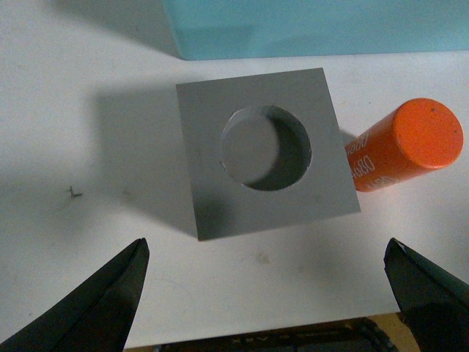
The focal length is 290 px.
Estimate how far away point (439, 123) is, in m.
0.164
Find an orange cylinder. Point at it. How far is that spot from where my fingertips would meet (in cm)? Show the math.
Where the fingertips would meet: pixel (260, 241), depth ≈ 10.2 cm
Orange cylinder: pixel (415, 141), depth ≈ 16.2 cm
Ahead = object depth - fingertip depth = 16.2 - 10.2 = 6.0 cm
Right of the fingertips ≈ 9.2 cm
Down from the fingertips ≈ -4.3 cm
Total distance = sqrt(ahead^2 + right^2 + down^2) = sqrt(6.0^2 + 9.2^2 + (-4.3)^2) = 11.8 cm
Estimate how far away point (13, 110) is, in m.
0.233
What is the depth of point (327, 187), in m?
0.153
